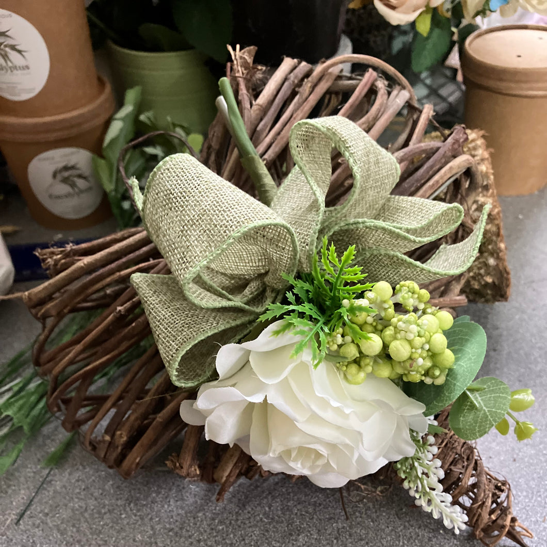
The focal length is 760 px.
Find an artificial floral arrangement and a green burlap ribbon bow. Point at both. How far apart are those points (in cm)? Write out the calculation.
Artificial floral arrangement: at (327, 320), depth ≈ 33.7 cm
Green burlap ribbon bow: at (276, 239), depth ≈ 34.6 cm
Difference across the image ≈ 4.3 cm
Depth difference = 34.6 - 33.7 = 0.9 cm
Straight-line distance = √(difference across the image² + depth difference²) = √(4.3² + 0.9²) = 4.4 cm
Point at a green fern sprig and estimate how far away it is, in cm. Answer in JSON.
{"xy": [322, 302], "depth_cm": 34.2}
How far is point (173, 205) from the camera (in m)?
0.349
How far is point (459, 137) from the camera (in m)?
0.467
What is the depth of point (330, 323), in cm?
33.2
